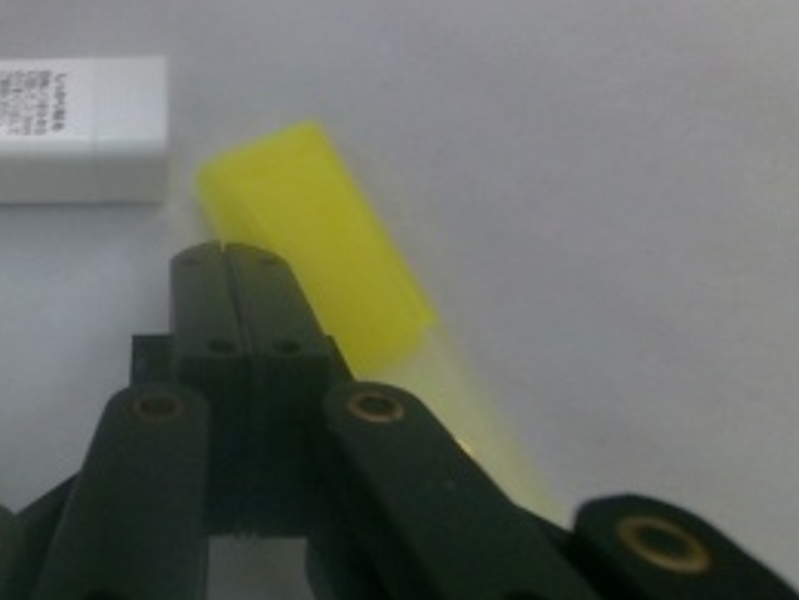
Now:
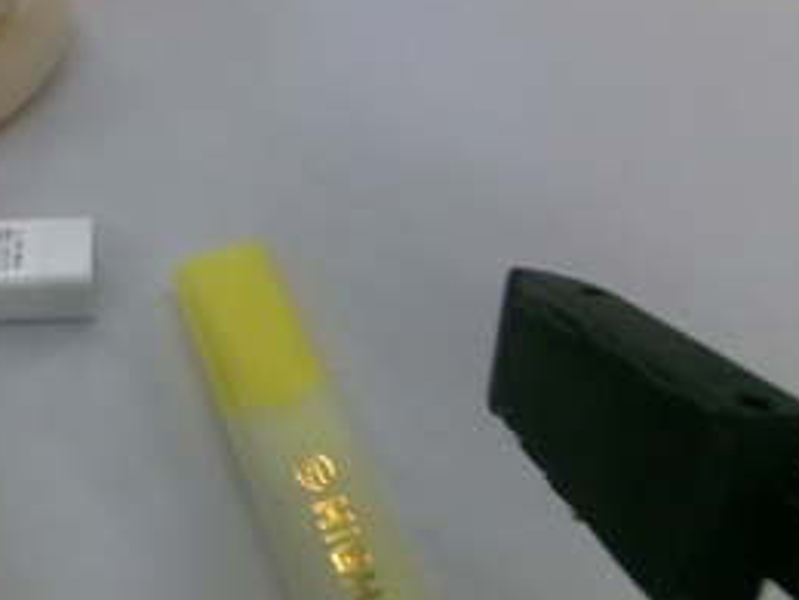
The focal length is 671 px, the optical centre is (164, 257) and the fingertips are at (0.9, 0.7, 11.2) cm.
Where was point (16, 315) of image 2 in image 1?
[55, 197]
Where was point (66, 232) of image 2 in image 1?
[129, 78]
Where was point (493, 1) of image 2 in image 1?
out of view
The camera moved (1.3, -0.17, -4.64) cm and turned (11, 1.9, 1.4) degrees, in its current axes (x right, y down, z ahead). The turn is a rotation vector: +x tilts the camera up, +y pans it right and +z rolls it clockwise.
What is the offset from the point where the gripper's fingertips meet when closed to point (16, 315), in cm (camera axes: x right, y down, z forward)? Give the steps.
In image 1: (55, 197)
Lens distortion: small
Without the rotation = (55, 197) rotated by (-11, -1.9, -1.4) degrees = (32, 329)
Parallax in x = 32 - 16 = 16 px
Pixels from centre = 32 - 164 = -132 px
Depth = (focal length * move right - pixels from centre * move ahead) / parallax = (671 * 1.3 - (-132) * (-4.64)) / 16 = (872.3 - 612.48) / 16 = 259.82 / 16 = 16.2 cm
Right of the camera = (x - centre x) * depth / focal length = (16 - 164) * 16.2 / 671 = -3.6 cm
Down from the camera = (y - centre y) * depth / focal length = (315 - 257) * 16.2 / 671 = 1.4 cm
From the fingertips = (right, down, depth) - fingertips = (-3.6, 1.4, 16.2) - (0.9, 0.7, 11.2) = (-4.5, 0.7, 5.0) cm
Between the fingers? no
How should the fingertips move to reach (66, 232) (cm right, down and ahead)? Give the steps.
In image 1: (129, 78)
Lens distortion: small
Without the rotation = (129, 78) rotated by (-11, -1.9, -1.4) degrees = (105, 212)
Parallax in x = 105 - 66 = 39 px
Pixels from centre = 105 - 164 = -59 px
Depth = (focal length * move right - pixels from centre * move ahead) / parallax = (671 * 1.3 - (-59) * (-4.64)) / 39 = (872.3 - 273.76) / 39 = 598.54 / 39 = 15.3 cm
Right of the camera = (x - centre x) * depth / focal length = (66 - 164) * 15.3 / 671 = -2.2 cm
Down from the camera = (y - centre y) * depth / focal length = (232 - 257) * 15.3 / 671 = -0.6 cm
From the fingertips = (right, down, depth) - fingertips = (-2.2, -0.6, 15.3) - (0.9, 0.7, 11.2) = (-3.1, -1.3, 4.1) cm
Between the fingers? no
